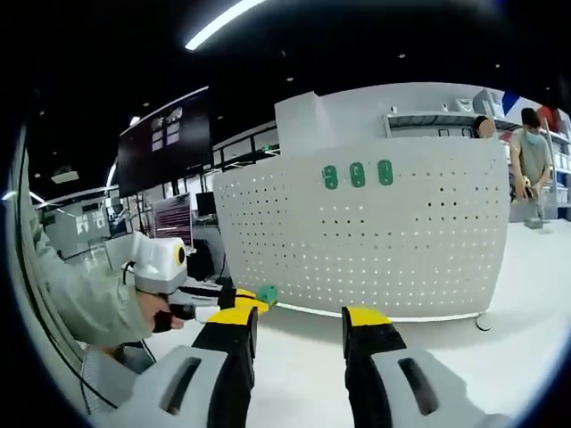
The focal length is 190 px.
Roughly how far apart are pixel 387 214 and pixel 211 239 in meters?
2.655

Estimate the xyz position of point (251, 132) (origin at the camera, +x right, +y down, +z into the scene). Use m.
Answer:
(-1.062, -2.041, 4.016)

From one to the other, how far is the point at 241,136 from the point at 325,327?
181.95 inches

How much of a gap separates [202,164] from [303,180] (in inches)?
17.07

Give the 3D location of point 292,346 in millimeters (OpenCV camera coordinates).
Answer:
(-9, 258, 322)

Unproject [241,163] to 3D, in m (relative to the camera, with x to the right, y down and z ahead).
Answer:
(-1.353, -1.371, 4.370)

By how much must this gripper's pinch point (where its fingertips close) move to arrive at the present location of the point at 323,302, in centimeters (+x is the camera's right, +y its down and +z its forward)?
(5.2, 14.0, 28.4)

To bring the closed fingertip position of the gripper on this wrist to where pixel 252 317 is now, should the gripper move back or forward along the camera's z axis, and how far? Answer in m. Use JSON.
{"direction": "back", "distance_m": 0.037}

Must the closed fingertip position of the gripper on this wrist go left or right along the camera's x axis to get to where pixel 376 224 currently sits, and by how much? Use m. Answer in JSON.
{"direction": "right", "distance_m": 0.133}

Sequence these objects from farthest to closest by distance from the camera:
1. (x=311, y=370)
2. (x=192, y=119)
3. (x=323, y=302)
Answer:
1. (x=192, y=119)
2. (x=323, y=302)
3. (x=311, y=370)

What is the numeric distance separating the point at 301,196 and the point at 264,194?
3.63 inches

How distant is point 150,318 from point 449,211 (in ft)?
1.576

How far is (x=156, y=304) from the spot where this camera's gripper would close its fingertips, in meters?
0.190

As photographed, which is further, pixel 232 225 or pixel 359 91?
pixel 359 91

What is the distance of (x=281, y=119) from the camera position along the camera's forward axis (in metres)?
2.836

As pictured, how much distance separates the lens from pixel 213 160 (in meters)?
0.606

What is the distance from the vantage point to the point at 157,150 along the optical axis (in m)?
0.591

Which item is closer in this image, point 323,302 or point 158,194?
point 323,302

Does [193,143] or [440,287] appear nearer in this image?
[440,287]

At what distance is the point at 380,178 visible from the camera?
302 mm

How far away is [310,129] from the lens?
2.653 m

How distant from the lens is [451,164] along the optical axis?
234 millimetres

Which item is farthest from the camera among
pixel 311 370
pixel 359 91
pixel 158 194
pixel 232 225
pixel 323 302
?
pixel 158 194

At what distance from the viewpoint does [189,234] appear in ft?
2.236

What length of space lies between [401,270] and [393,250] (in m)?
0.047

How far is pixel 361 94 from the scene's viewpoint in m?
2.327

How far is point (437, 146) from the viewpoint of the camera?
0.240m
